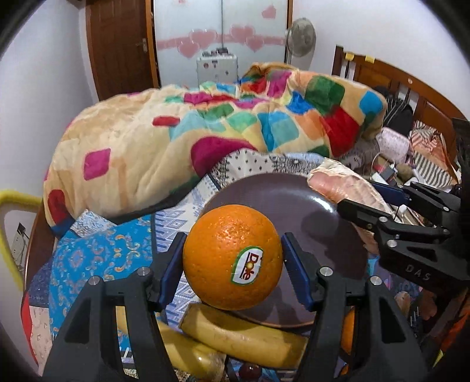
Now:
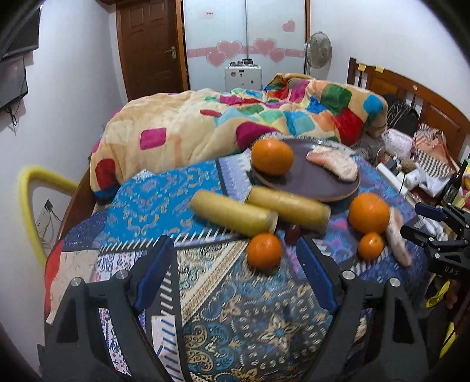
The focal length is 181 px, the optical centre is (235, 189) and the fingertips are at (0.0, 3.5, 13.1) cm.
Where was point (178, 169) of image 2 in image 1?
[107, 231]
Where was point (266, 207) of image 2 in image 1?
[208, 346]
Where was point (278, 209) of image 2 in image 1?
[226, 350]
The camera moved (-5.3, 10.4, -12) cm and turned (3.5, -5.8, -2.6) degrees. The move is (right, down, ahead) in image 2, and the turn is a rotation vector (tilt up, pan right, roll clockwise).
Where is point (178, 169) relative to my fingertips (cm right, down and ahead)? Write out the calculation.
Same point in image 1: (107, 231)
Lens distortion: too large to triangulate
Depth by eye ≈ 32.9 cm
Right of the camera ≈ -10.8 cm
Down from the camera ≈ -3.7 cm
From the fingertips = (right, down, depth) - fingertips = (-10.8, -3.7, 32.9) - (0.0, 3.5, 13.1) = (-10.8, -7.2, 19.8) cm
Would closing now pinch that exact spot? no
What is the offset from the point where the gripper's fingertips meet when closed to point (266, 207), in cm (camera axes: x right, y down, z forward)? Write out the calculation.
Same point in image 1: (208, 346)
Lens distortion: too large to triangulate
Depth by eye ≈ 21.5 cm
Right of the camera = (x - centre x) · depth / focal length = (266 - 235) · 21.5 / 181 = 3.7 cm
Down from the camera = (y - centre y) · depth / focal length = (207 - 189) · 21.5 / 181 = 2.1 cm
From the fingertips = (right, down, depth) - fingertips = (3.7, 2.1, 21.5) - (0.0, 3.5, 13.1) = (3.7, -1.4, 8.4) cm
Would closing now pinch that exact spot? no
